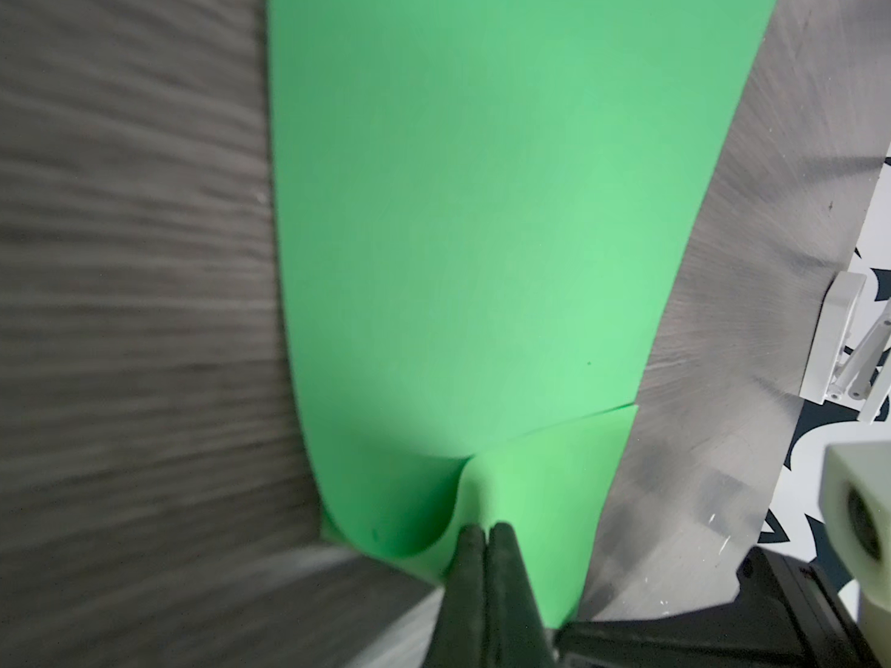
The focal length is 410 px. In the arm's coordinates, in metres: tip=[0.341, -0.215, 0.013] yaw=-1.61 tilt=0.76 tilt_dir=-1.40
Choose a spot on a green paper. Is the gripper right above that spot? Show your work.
Green paper: pixel (501, 114)
Spot straight below the gripper: (470, 546)
Offset right in the image ≈ 0.002 m
Offset up in the image ≈ 0.086 m
Image right, in the arm's axes = (cos(yaw), sin(yaw)) = (cos(-1.61), sin(-1.61)) = (-0.039, -0.999)
Image up, in the arm's axes = (-sin(yaw), cos(yaw)) = (0.999, -0.039)
Move = offset right × image right + offset up × image up = 0.002 × (-0.039, -0.999) + 0.086 × (0.999, -0.039) = (0.086, -0.005) m
Goal = tip + move = (0.341, -0.215) + (0.086, -0.005) = (0.427, -0.220) m
Length of the move = √(0.086² + (-0.005)²) = 0.086 m
Lined up (within 0.02 m)? 0.086 ≥ 0.02, so no
